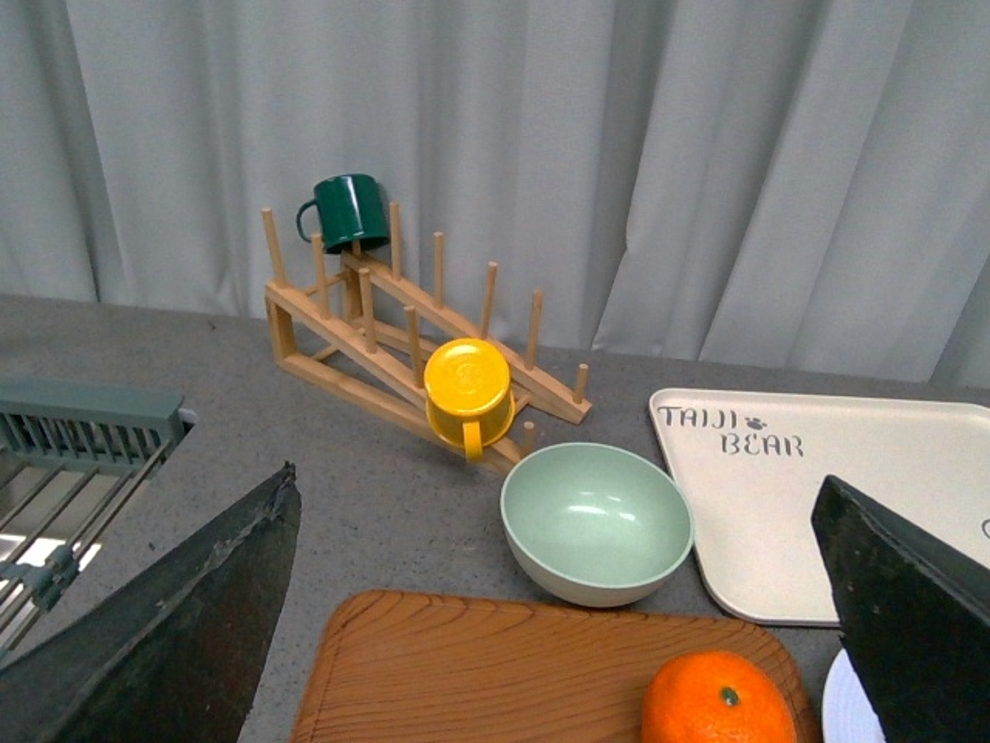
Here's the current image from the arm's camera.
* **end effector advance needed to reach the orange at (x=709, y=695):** 11 cm
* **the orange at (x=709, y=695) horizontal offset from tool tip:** Right 10 cm
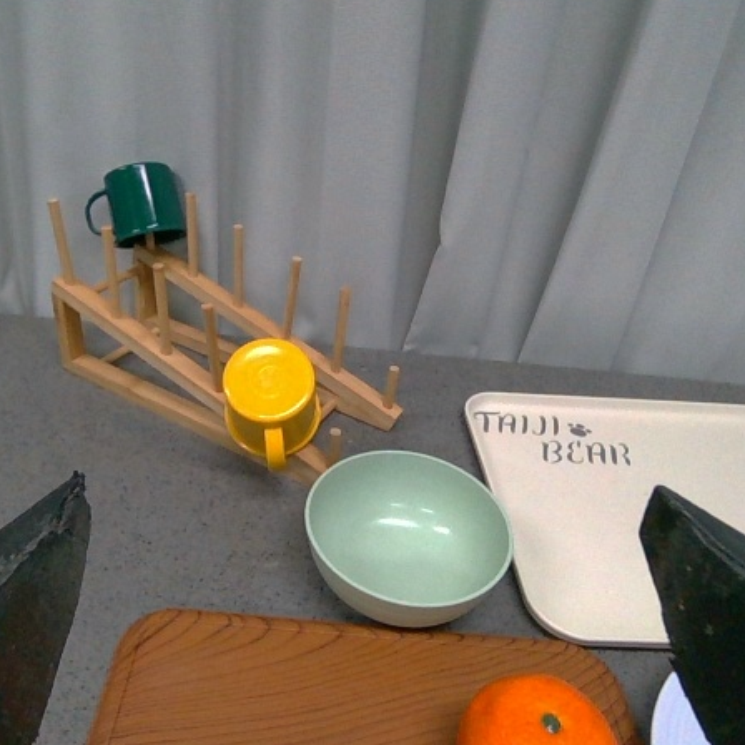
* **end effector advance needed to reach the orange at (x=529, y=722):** 11 cm
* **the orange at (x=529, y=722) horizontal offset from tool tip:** Right 10 cm
